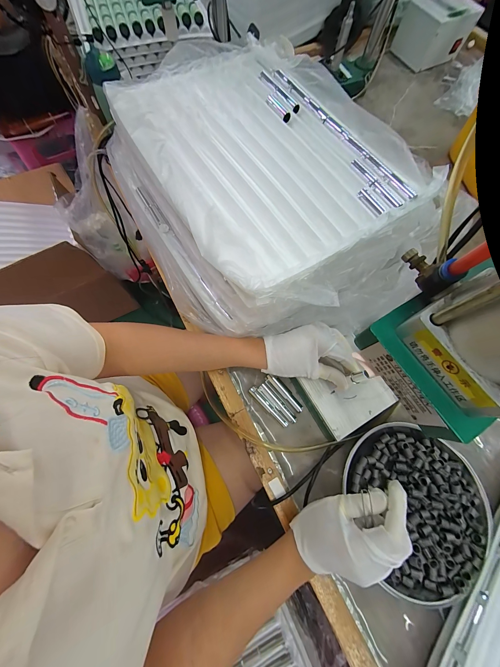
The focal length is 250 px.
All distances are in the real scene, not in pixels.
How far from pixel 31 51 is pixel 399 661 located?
5.181 feet

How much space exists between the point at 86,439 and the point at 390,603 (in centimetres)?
45.3

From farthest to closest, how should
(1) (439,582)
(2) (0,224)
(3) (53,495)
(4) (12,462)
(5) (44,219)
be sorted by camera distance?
(5) (44,219)
(2) (0,224)
(1) (439,582)
(3) (53,495)
(4) (12,462)

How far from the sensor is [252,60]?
0.42m

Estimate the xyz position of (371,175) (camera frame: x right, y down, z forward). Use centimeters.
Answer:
(17.6, -23.2, 35.3)

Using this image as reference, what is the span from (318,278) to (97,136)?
67.0 cm

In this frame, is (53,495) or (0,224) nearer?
(53,495)

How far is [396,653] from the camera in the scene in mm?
346

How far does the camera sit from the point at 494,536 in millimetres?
357

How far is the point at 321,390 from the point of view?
387 millimetres

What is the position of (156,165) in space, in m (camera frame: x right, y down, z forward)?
(-0.127, -0.230, 0.325)

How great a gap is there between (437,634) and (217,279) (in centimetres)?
53.6

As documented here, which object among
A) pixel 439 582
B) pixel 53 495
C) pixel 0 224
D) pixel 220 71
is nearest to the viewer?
pixel 53 495

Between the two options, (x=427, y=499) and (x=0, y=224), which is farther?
(x=0, y=224)

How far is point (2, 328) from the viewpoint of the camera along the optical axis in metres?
0.22

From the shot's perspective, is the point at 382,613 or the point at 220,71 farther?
the point at 220,71

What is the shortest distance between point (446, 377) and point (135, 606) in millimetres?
315

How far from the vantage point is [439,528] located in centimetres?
35.4

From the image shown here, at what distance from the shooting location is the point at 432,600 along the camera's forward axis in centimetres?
33.6

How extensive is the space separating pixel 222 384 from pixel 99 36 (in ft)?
2.65

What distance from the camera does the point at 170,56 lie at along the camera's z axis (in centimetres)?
38.8

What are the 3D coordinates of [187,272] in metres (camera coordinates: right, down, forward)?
(-0.101, -0.100, 0.393)

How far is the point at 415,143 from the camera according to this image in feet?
2.03
